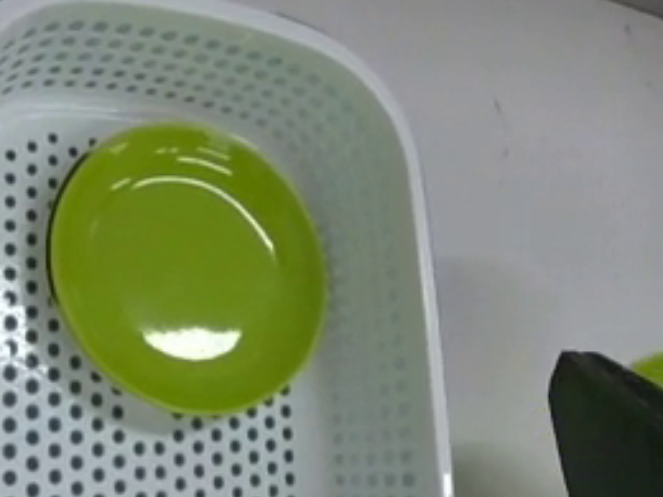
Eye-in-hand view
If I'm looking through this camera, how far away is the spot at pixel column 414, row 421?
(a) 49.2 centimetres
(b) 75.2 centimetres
(a) 49.2 centimetres
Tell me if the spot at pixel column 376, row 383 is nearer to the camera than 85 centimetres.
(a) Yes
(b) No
(a) Yes
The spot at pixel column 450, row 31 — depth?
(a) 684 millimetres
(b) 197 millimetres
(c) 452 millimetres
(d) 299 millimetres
(a) 684 millimetres
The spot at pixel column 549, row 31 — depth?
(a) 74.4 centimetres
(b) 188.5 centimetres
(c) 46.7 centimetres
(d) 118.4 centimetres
(a) 74.4 centimetres
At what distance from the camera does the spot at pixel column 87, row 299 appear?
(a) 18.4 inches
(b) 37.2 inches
(a) 18.4 inches
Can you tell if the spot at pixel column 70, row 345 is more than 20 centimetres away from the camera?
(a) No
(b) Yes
(b) Yes
